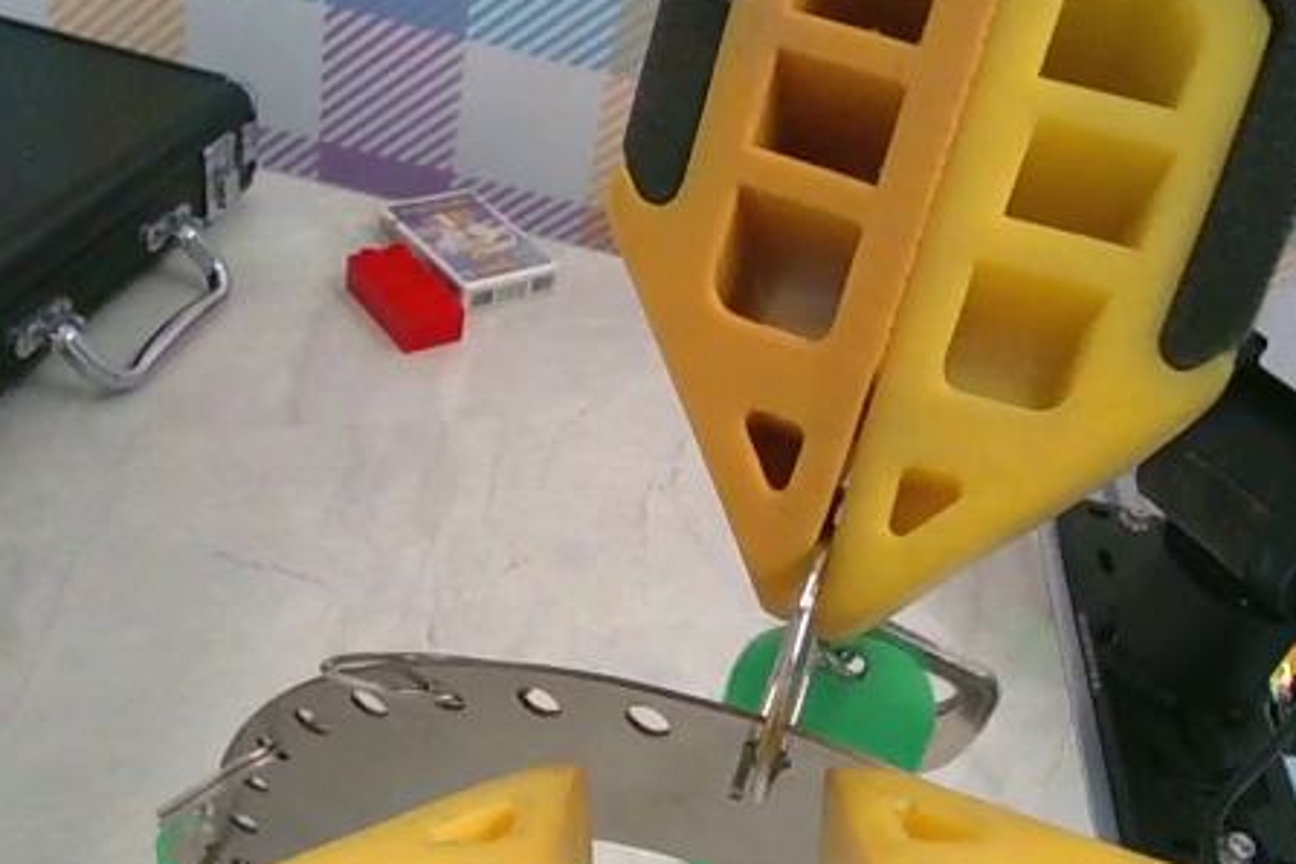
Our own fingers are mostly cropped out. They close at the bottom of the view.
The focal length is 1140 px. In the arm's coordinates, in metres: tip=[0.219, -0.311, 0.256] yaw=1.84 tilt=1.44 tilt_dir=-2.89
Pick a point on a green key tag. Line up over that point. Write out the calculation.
Green key tag: pixel (885, 703)
Where the gripper would land: below the image
Error right in the image ≈ 0.019 m
Error up in the image ≈ 0.019 m
Image right, in the arm's axes = (cos(yaw), sin(yaw)) = (cos(1.84), sin(1.84)) = (-0.266, 0.964)
Image up, in the arm's axes = (-sin(yaw), cos(yaw)) = (-0.964, -0.266)
Move = error right × image right + error up × image up = 0.019 × (-0.266, 0.964) + 0.019 × (-0.964, -0.266) = (-0.023, 0.013) m
New position = tip + move = (0.219, -0.311) + (-0.023, 0.013) = (0.196, -0.298) m
Distance to move = √((-0.023)² + 0.013²) = 0.026 m
Already lined up (within 0.02 m)? 0.026 ≥ 0.02, so no
